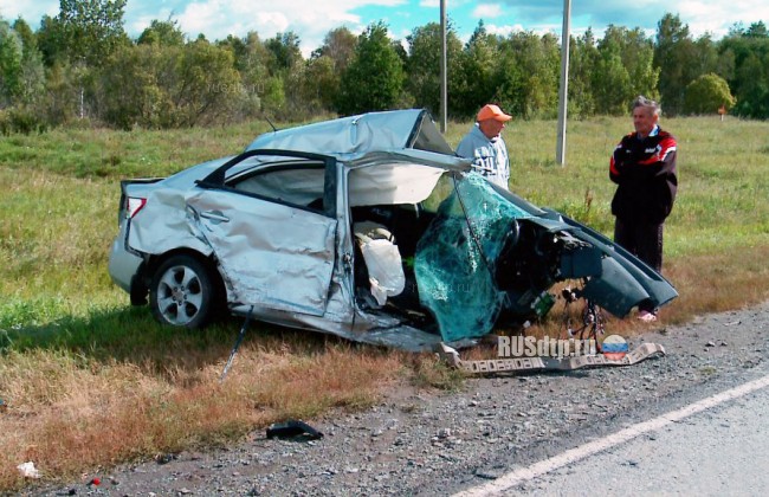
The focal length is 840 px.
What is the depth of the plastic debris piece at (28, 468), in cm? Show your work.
Endpoints: (18, 470), (39, 470)
True size ≈ 9.9 cm
Size in pixels = 39 − 18 = 21 px
Depth = focal length × true size ÷ size in pixels = 840 × 9.9 ÷ 21 = 396.0 cm
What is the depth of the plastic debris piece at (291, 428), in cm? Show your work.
Endpoints: (265, 432), (323, 433)
True size ≈ 32.2 cm
Size in pixels = √((323 − 265)² + (433 − 432)²) = 58 px
Depth = focal length × true size ÷ size in pixels = 840 × 32.2 ÷ 58 = 466.3 cm
